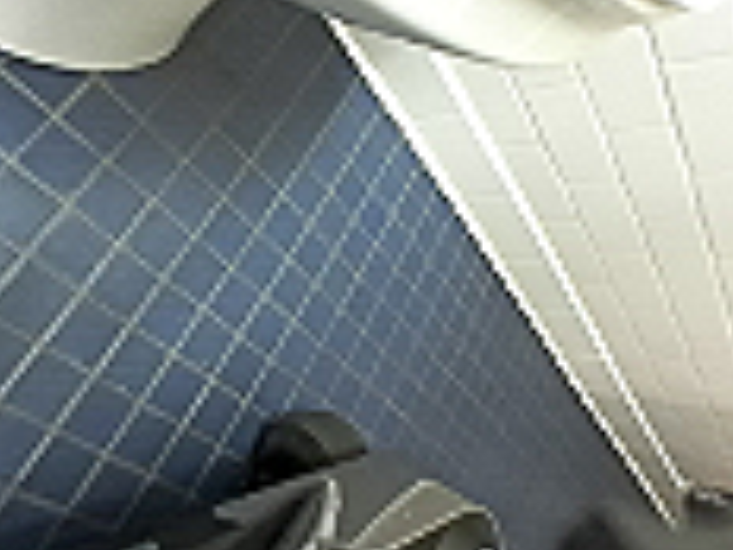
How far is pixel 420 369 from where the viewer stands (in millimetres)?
794

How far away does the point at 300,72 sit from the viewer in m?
0.644

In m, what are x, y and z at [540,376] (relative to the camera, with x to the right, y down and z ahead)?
(0.331, 0.192, 1.049)

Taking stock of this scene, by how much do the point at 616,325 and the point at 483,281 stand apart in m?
0.239

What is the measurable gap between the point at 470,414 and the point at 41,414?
1.975 feet

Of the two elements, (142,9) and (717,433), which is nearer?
(142,9)

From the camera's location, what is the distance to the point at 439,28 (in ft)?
0.712

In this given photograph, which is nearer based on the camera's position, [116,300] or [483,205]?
[116,300]

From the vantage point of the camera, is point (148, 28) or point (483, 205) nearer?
point (148, 28)

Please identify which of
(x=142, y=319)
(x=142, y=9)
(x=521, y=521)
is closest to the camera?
(x=142, y=9)

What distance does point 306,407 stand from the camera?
0.654 meters

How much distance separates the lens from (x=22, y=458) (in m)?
0.461

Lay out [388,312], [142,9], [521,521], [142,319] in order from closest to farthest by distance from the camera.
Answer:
[142,9]
[142,319]
[388,312]
[521,521]

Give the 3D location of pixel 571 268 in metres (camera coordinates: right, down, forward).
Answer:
(0.317, -0.010, 0.851)

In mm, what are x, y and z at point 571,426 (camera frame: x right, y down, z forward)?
(430, 318, 1147)

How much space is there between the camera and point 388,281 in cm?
74.7

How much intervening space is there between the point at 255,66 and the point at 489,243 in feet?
1.481

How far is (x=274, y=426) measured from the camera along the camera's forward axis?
0.580 meters

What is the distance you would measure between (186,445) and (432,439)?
0.384 metres

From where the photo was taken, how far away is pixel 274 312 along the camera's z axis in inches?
24.54

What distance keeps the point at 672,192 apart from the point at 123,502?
0.666 m

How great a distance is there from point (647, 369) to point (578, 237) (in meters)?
0.348

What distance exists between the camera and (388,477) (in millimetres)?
486
